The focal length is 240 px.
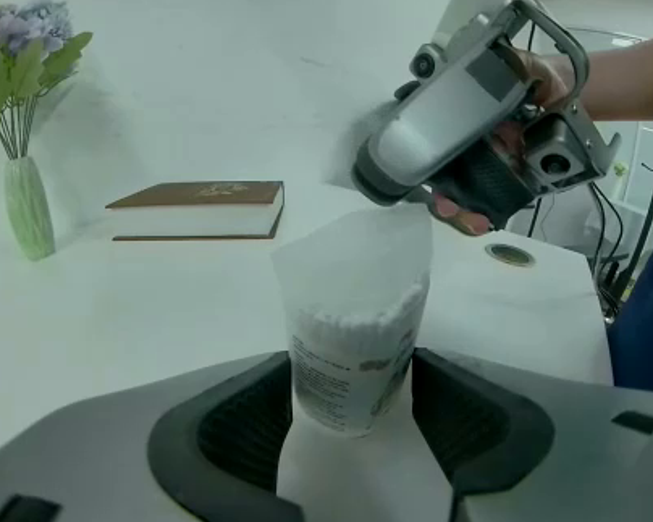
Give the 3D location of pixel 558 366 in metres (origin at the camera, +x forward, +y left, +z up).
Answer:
(0.121, -0.157, -0.078)

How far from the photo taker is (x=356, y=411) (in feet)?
0.278

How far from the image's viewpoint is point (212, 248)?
281mm

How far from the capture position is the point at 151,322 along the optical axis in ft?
0.548

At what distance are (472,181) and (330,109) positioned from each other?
0.598m

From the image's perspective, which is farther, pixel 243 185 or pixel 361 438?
pixel 243 185

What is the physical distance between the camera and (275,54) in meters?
0.435

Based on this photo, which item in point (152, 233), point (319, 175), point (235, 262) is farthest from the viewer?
point (319, 175)

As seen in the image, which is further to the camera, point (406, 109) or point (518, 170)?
point (518, 170)

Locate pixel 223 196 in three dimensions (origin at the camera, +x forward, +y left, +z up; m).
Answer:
(0.306, 0.137, 0.083)

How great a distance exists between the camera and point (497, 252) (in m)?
0.283

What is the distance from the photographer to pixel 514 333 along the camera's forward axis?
0.155m

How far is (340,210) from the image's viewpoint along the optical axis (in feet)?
1.405

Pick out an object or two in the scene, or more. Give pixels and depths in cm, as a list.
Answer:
- cotton swab container (351, 341): 6.7 cm

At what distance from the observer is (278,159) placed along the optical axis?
554mm

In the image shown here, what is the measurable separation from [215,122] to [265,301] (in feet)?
1.379

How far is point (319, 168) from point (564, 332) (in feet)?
2.061

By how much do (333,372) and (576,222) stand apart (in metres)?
2.673
